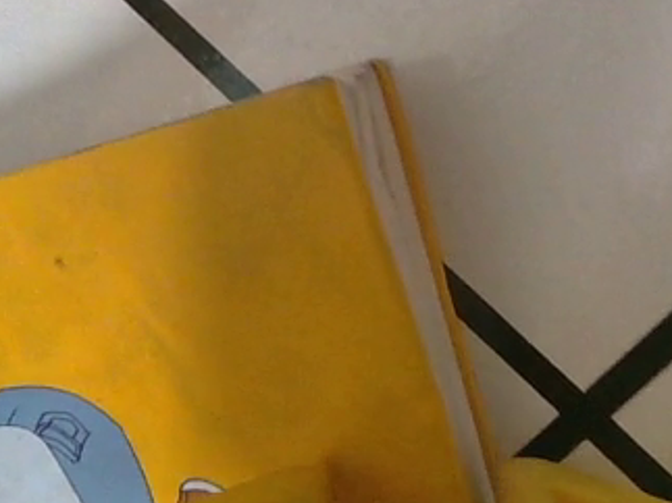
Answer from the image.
### Depth reading at the surface at column 279, row 325? Tell me briefly.
About 94 mm from the camera.

### Quick one: depth of the surface at column 277, row 13? Tell me briefly.
Somewhere near 95 mm.

### In this image, is the surface at column 564, row 119 over 50 mm away from the camera? Yes or no?
Yes.

### Please report the distance between the lens and the surface at column 396, row 279. Tell me briefly.
Roughly 87 mm.

